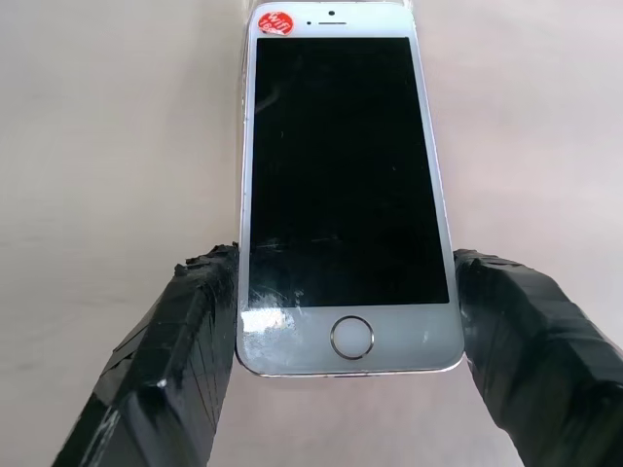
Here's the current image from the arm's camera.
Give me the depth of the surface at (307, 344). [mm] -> 92
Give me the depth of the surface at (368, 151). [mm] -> 110
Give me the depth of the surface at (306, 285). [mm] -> 96
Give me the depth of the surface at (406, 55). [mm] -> 122
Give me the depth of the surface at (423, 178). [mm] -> 107
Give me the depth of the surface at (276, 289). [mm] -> 96
